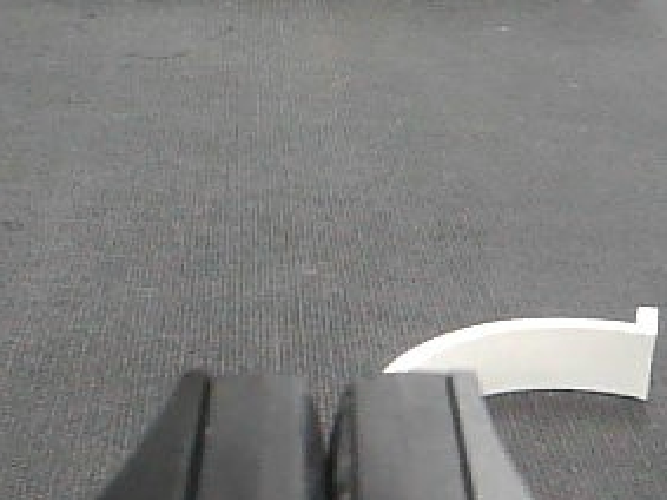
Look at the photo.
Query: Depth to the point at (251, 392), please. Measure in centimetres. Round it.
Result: 10 cm
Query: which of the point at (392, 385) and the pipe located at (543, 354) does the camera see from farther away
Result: the pipe located at (543, 354)
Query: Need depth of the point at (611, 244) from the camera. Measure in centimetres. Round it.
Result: 53 cm
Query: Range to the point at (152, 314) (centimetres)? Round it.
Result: 44 cm
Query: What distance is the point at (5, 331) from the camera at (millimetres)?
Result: 424 mm
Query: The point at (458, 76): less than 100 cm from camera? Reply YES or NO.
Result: YES
